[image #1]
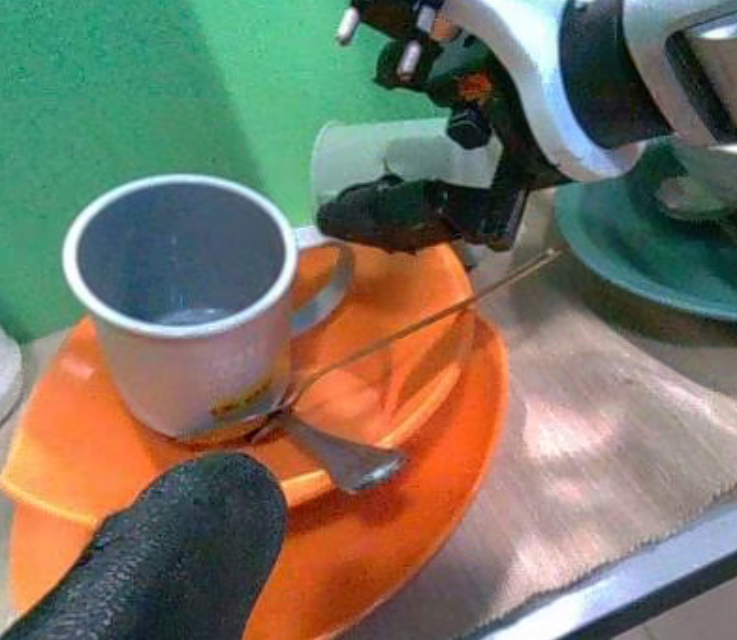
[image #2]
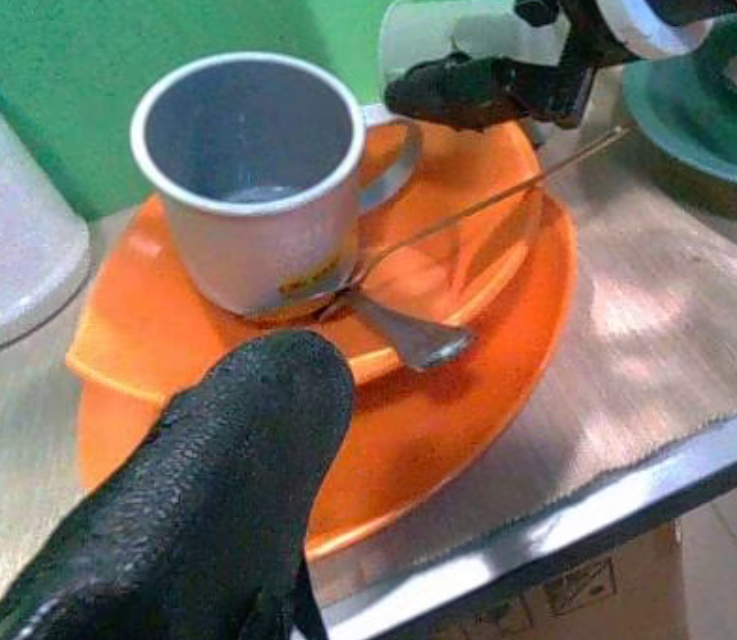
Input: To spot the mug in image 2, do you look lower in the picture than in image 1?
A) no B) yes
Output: A) no
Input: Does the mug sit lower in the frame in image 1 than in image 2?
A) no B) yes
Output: B) yes
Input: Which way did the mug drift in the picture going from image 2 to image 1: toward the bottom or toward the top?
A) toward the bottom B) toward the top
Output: A) toward the bottom
